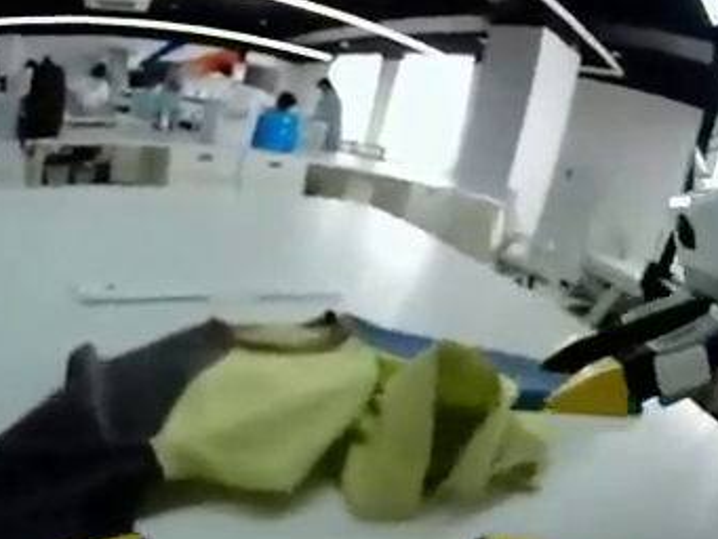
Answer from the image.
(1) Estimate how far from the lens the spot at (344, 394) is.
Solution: roughly 27.4 centimetres
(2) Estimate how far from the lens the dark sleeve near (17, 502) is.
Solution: roughly 14.0 centimetres
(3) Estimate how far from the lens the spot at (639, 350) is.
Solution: roughly 23.7 centimetres
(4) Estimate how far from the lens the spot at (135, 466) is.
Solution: roughly 18.7 centimetres
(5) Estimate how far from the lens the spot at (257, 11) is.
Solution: roughly 503.2 centimetres
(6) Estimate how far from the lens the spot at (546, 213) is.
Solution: roughly 437.7 centimetres
